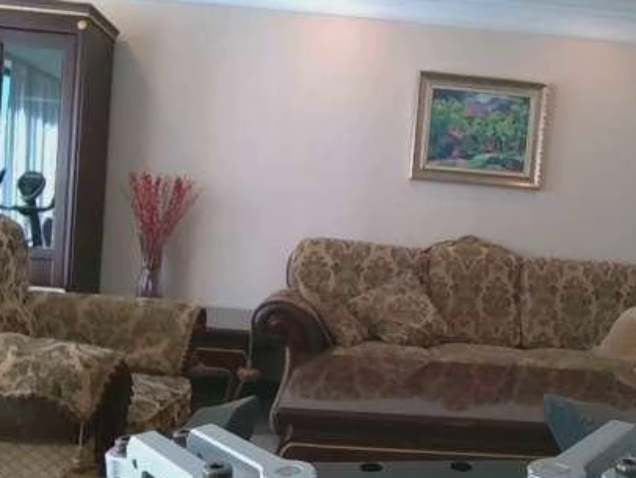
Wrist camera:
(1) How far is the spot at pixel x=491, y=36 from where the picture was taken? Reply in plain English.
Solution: The spot at pixel x=491, y=36 sits about 3.70 m away.
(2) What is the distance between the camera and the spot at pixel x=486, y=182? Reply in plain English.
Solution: Looks like 3.69 m.
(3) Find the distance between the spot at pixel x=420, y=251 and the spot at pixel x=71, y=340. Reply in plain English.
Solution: The distance is about 1.93 m.
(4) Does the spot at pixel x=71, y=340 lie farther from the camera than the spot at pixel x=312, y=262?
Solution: no
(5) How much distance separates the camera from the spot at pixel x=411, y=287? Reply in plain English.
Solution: Close to 3.30 m.
